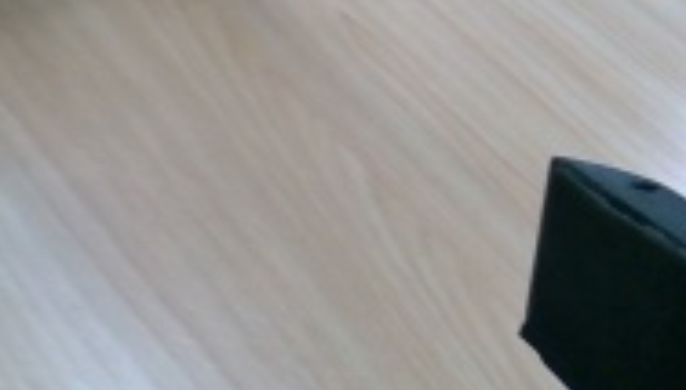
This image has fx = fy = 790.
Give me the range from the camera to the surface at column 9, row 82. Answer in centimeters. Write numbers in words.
twenty-nine centimetres
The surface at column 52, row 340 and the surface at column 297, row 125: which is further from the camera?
the surface at column 297, row 125
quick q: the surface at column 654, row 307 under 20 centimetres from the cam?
yes
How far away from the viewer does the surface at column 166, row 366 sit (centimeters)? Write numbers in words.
twenty-five centimetres
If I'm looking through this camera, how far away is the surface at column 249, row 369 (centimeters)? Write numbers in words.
twenty-six centimetres
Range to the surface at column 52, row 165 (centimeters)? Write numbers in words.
twenty-eight centimetres
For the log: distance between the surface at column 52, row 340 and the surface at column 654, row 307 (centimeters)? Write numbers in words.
twenty centimetres
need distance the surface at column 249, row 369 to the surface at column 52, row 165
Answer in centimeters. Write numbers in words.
ten centimetres
